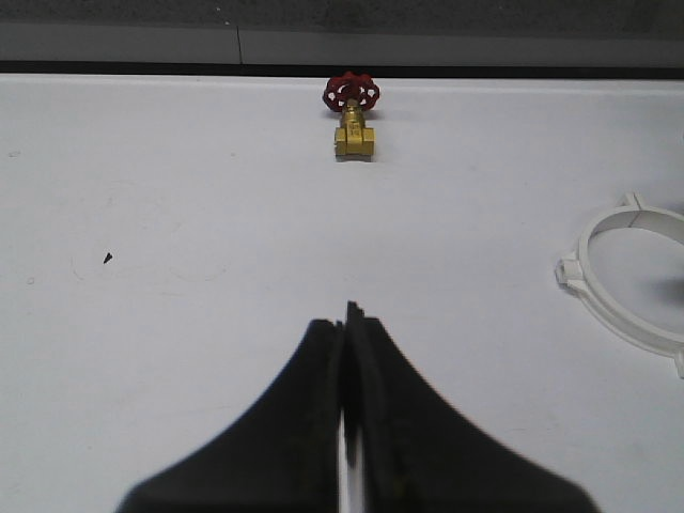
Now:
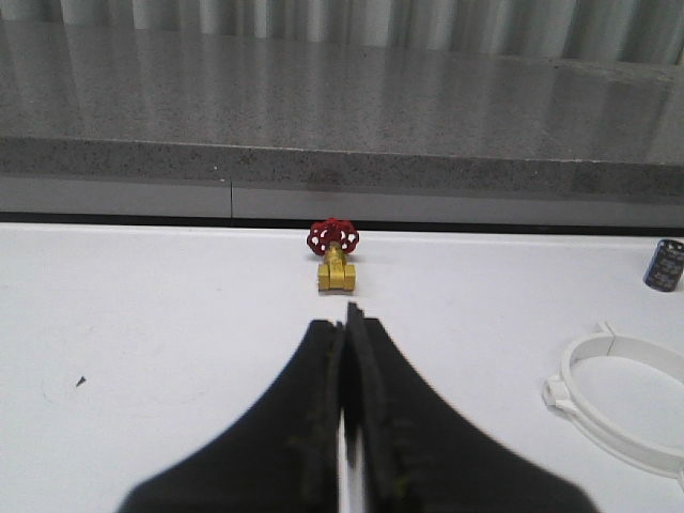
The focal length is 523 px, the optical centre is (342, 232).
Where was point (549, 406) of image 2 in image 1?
[561, 284]
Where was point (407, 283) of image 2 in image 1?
[429, 145]
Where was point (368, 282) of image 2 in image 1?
[388, 144]
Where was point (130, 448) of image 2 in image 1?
[162, 325]
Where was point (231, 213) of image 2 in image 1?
[240, 59]
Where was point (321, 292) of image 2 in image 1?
[338, 157]
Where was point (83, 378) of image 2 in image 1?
[110, 255]
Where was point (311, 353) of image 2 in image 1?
on the gripper
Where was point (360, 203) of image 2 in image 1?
[382, 47]
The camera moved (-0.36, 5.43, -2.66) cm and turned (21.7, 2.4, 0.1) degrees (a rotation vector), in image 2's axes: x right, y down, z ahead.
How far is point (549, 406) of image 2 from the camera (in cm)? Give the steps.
Match in image 1: (561, 284)
Lens distortion: small
Without the rotation = (561, 284) rotated by (-21.7, -2.4, -0.1) degrees = (560, 499)
Shift in y = 499 - 406 = 93 px
Pixels from centre = 499 - 232 = 267 px
Depth = (focal length * move down - pixels from centre * move ahead) / shift = (523 * 5.43 - 267 * (-2.66)) / 93 = (2839.89 - (-710.22)) / 93 = 3550.11 / 93 = 38.2 cm
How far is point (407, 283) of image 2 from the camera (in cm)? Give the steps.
Match in image 1: (429, 145)
Lens distortion: small
Without the rotation = (429, 145) rotated by (-21.7, -2.4, -0.1) degrees = (407, 345)
Shift in y = 345 - 283 = 62 px
Pixels from centre = 345 - 232 = 113 px
Depth = (focal length * move down - pixels from centre * move ahead) / shift = (523 * 5.43 - 113 * (-2.66)) / 62 = (2839.89 - (-300.58)) / 62 = 3140.47 / 62 = 50.7 cm
